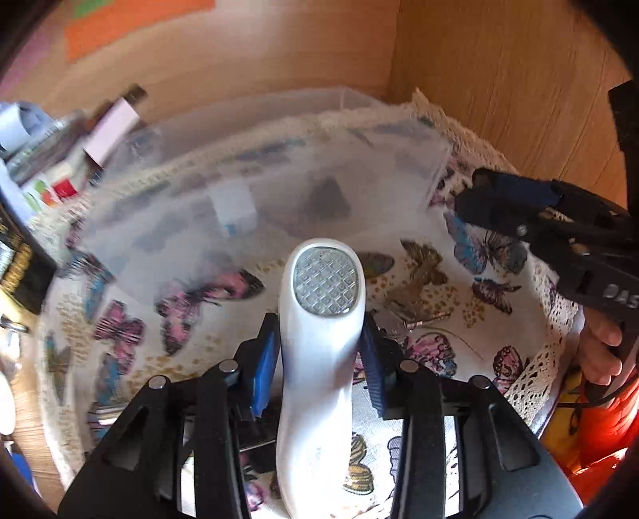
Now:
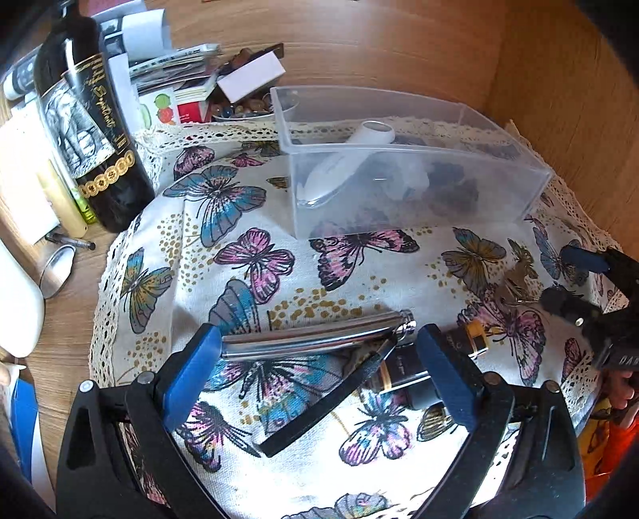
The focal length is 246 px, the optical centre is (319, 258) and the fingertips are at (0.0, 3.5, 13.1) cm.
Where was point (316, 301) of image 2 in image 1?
[161, 368]
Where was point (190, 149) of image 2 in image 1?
[73, 223]
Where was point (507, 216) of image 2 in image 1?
[403, 209]
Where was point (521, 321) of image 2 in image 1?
[414, 351]
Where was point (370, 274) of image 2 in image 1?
[205, 334]
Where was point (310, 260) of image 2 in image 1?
[155, 326]
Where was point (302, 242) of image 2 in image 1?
[149, 308]
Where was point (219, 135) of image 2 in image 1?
[92, 203]
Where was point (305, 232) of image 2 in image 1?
[149, 298]
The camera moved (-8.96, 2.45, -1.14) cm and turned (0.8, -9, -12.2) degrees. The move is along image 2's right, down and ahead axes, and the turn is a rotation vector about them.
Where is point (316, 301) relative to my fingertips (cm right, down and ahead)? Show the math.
Same point in image 1: (161, 368)
Lens distortion: too large to triangulate
Estimated depth: about 14.3 cm
Right of the camera = (x - centre x) * depth / focal length = (316 - 319) * 14.3 / 246 = -0.2 cm
Down from the camera = (y - centre y) * depth / focal length = (301 - 258) * 14.3 / 246 = 2.5 cm
Offset = (right, down, depth) - fingertips = (-0.2, 2.5, 14.3) - (0.0, 3.5, 13.1) = (-0.2, -1.0, 1.2) cm
Between the fingers? maybe
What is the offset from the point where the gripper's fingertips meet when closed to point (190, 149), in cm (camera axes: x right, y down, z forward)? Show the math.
Same point in image 1: (73, 223)
Lens distortion: too large to triangulate
Estimated depth: about 21.1 cm
Right of the camera: about -13.4 cm
Down from the camera: about -11.2 cm
Offset = (right, down, depth) - fingertips = (-13.4, -11.2, 21.1) - (0.0, 3.5, 13.1) = (-13.4, -14.7, 8.0) cm
Between the fingers? no
